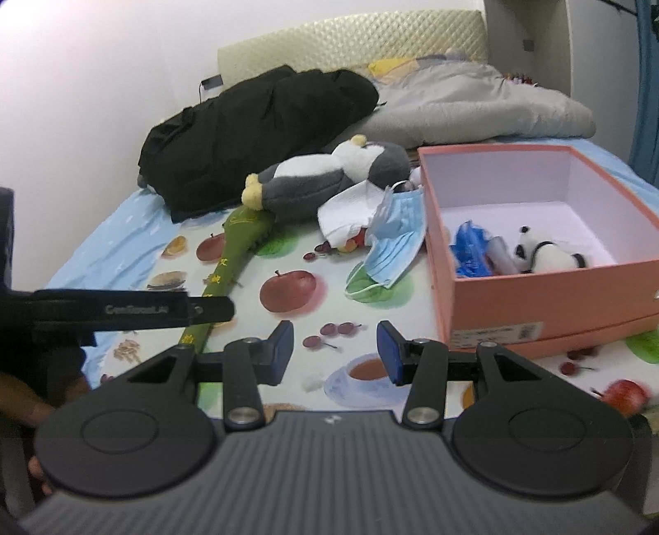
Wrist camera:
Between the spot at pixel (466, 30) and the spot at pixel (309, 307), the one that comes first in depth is the spot at pixel (309, 307).
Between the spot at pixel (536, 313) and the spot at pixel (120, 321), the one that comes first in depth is the spot at pixel (120, 321).
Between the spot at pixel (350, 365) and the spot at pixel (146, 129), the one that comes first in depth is the spot at pixel (350, 365).
